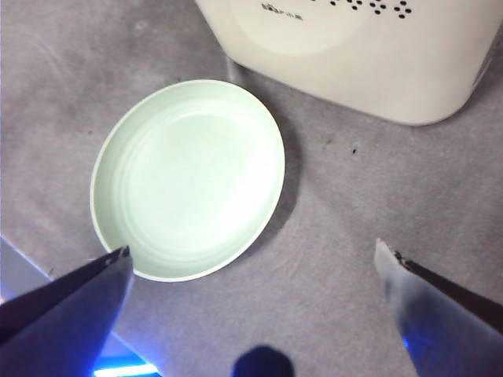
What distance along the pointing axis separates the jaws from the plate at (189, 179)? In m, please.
0.215 metres

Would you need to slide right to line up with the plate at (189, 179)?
nope

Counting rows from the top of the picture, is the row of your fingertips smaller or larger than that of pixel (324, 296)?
smaller

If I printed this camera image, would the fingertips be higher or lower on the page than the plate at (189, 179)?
lower

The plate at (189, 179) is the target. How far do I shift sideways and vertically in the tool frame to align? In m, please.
0.067 metres left, 0.047 metres down

